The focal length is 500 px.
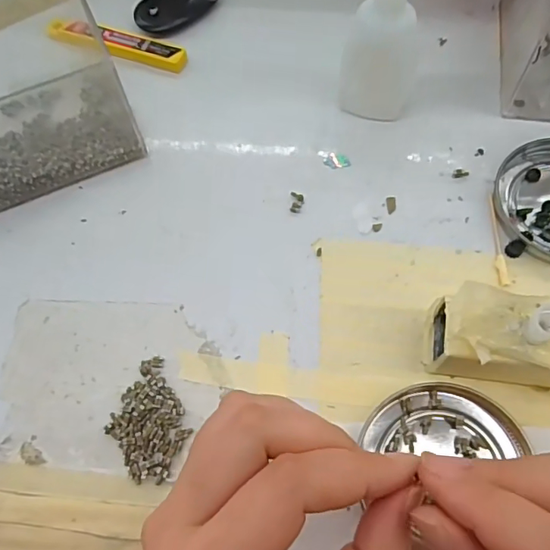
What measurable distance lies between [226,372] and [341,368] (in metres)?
0.059

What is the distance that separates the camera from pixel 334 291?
0.270 m

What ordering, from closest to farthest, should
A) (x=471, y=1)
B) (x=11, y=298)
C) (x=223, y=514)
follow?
(x=223, y=514) < (x=11, y=298) < (x=471, y=1)

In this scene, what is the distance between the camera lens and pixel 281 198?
29.7 cm

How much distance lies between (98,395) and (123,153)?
145mm

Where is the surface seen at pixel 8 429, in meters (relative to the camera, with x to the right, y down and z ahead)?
(-0.133, 0.077, 0.248)

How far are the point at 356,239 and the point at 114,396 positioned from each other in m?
0.154

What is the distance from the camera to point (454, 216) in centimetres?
28.7

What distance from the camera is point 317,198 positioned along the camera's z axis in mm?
295

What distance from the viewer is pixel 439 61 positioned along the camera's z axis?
340mm

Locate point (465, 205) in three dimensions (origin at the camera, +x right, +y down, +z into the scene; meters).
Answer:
(0.109, -0.039, 0.289)

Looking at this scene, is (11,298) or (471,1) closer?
(11,298)

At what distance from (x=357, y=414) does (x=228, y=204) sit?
13.9cm

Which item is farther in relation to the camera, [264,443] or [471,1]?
[471,1]

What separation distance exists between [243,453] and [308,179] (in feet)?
0.625

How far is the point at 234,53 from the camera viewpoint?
0.348m

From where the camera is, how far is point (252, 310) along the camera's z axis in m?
0.268

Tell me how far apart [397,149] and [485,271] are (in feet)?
0.303

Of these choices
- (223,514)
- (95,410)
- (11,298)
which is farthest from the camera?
(11,298)

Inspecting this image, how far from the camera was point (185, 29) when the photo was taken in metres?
0.360

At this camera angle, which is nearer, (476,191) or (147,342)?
(147,342)

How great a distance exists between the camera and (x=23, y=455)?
0.242m

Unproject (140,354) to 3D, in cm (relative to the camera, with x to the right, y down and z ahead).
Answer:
(-7.0, 4.1, 26.0)
